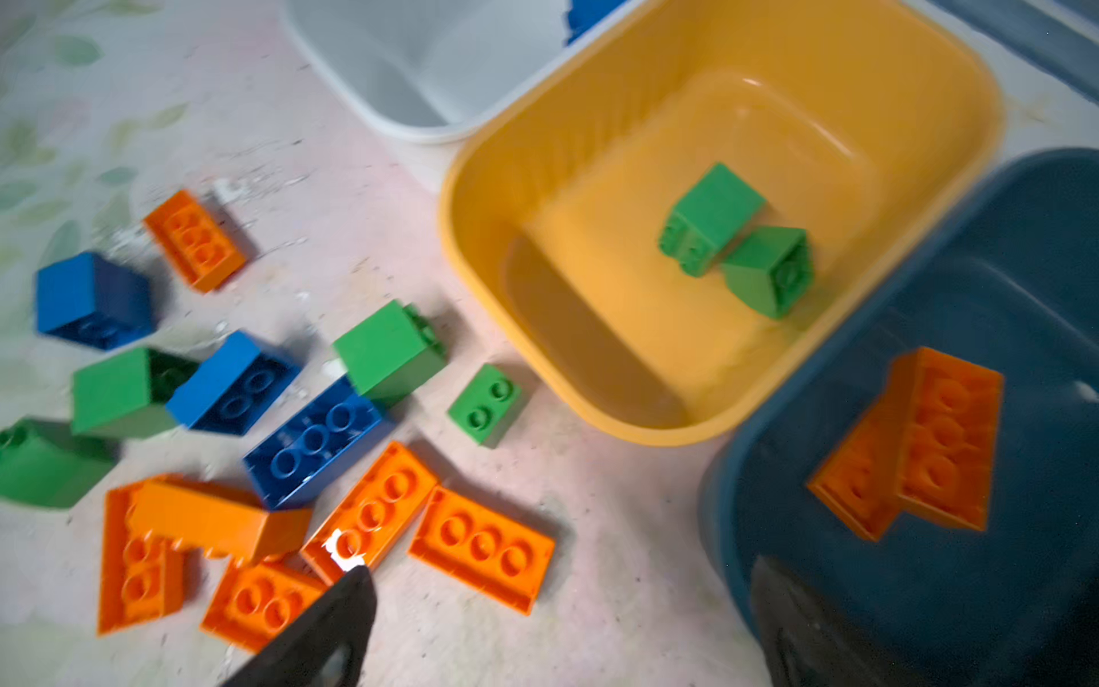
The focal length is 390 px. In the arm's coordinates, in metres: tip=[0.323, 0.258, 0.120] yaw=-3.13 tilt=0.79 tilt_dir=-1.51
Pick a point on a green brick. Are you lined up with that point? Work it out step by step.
Green brick: at (123, 390)
Spot straight below the gripper: (564, 537)
Error right in the image ≈ -0.219 m
Error up in the image ≈ 0.067 m
Image right, in the arm's axes = (cos(yaw), sin(yaw)) = (cos(-3.13), sin(-3.13)) = (-1.000, -0.012)
Image up, in the arm's axes = (-sin(yaw), cos(yaw)) = (0.012, -1.000)
Move = error right × image right + error up × image up = -0.219 × (-1.000, -0.012) + 0.067 × (0.012, -1.000) = (0.220, -0.064) m
Target = tip + move = (0.323, 0.258) + (0.220, -0.064) = (0.543, 0.194) m
Length of the move = √(0.220² + (-0.064)²) = 0.229 m
Lined up (within 0.02 m)? 0.229 ≥ 0.02, so no
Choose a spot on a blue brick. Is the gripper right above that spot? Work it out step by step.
Blue brick: at (238, 382)
Spot straight below the gripper: (564, 537)
Error right in the image ≈ -0.170 m
Error up in the image ≈ 0.072 m
Image right, in the arm's axes = (cos(yaw), sin(yaw)) = (cos(-3.13), sin(-3.13)) = (-1.000, -0.012)
Image up, in the arm's axes = (-sin(yaw), cos(yaw)) = (0.012, -1.000)
Move = error right × image right + error up × image up = -0.170 × (-1.000, -0.012) + 0.072 × (0.012, -1.000) = (0.171, -0.070) m
Target = tip + move = (0.323, 0.258) + (0.171, -0.070) = (0.494, 0.188) m
Length of the move = √(0.171² + (-0.070)²) = 0.185 m
Lined up (within 0.02 m)? 0.185 ≥ 0.02, so no
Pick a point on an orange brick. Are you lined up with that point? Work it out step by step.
Orange brick: at (375, 513)
Spot straight below the gripper: (564, 537)
Error right in the image ≈ -0.095 m
Error up in the image ≈ 0.011 m
Image right, in the arm's axes = (cos(yaw), sin(yaw)) = (cos(-3.13), sin(-3.13)) = (-1.000, -0.012)
Image up, in the arm's axes = (-sin(yaw), cos(yaw)) = (0.012, -1.000)
Move = error right × image right + error up × image up = -0.095 × (-1.000, -0.012) + 0.011 × (0.012, -1.000) = (0.095, -0.010) m
Target = tip + move = (0.323, 0.258) + (0.095, -0.010) = (0.418, 0.248) m
Length of the move = √(0.095² + (-0.010)²) = 0.096 m
Lined up (within 0.02 m)? 0.096 ≥ 0.02, so no
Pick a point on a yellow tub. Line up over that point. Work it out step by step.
Yellow tub: at (841, 103)
Spot straight below the gripper: (564, 537)
Error right in the image ≈ 0.164 m
Error up in the image ≈ 0.222 m
Image right, in the arm's axes = (cos(yaw), sin(yaw)) = (cos(-3.13), sin(-3.13)) = (-1.000, -0.012)
Image up, in the arm's axes = (-sin(yaw), cos(yaw)) = (0.012, -1.000)
Move = error right × image right + error up × image up = 0.164 × (-1.000, -0.012) + 0.222 × (0.012, -1.000) = (-0.161, -0.224) m
Target = tip + move = (0.323, 0.258) + (-0.161, -0.224) = (0.162, 0.034) m
Length of the move = √((-0.161)² + (-0.224)²) = 0.276 m
Lined up already (within 0.02 m)? 0.276 ≥ 0.02, so no
